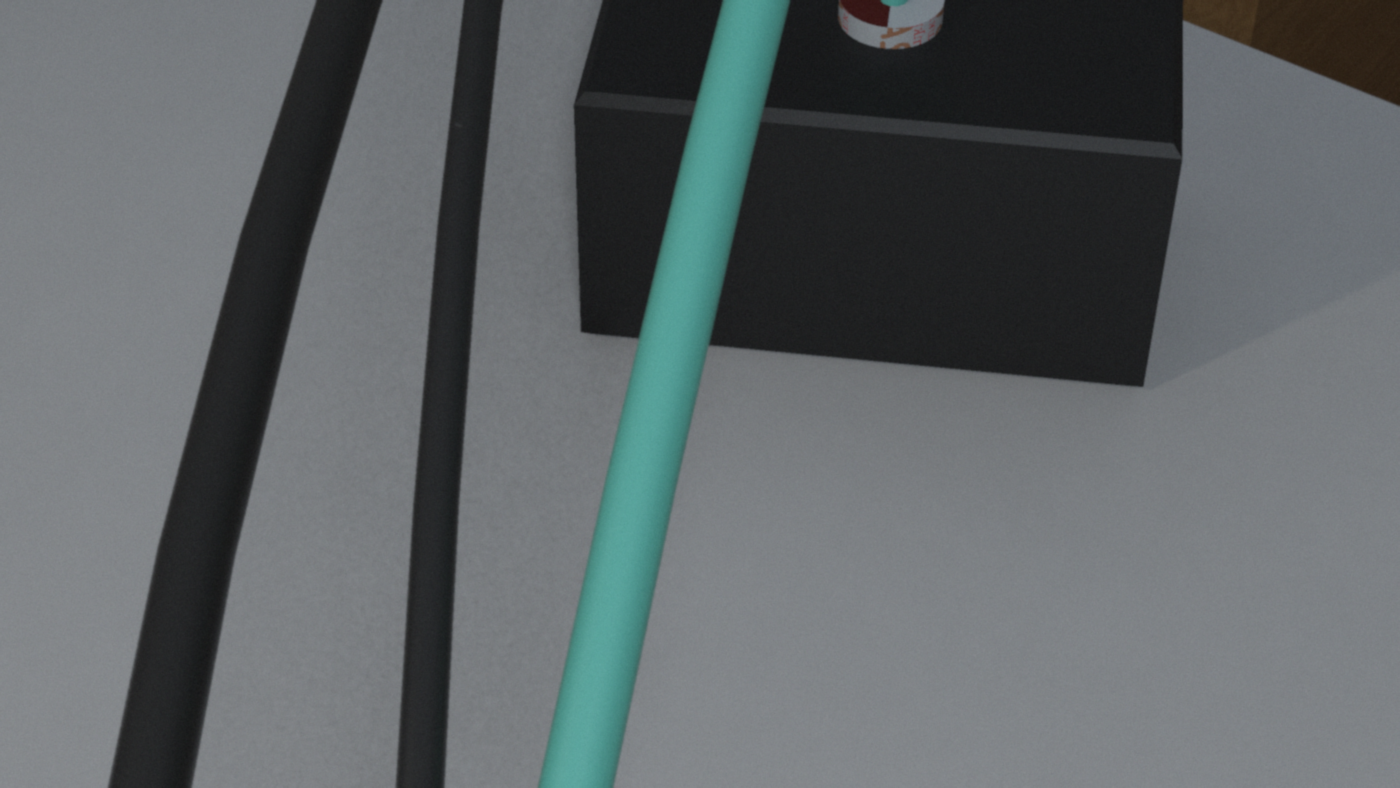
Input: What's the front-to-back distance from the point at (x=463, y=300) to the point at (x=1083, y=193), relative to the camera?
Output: Depth difference is 27.4 centimetres.
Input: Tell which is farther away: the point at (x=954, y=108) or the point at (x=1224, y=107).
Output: The point at (x=1224, y=107).
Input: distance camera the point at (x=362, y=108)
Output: 60.4 centimetres or so.
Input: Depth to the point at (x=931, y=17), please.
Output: Maybe 51.6 centimetres.
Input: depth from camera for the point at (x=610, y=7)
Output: 52.6 centimetres.
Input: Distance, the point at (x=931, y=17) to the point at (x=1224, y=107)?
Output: Best guess: 11.8 centimetres.
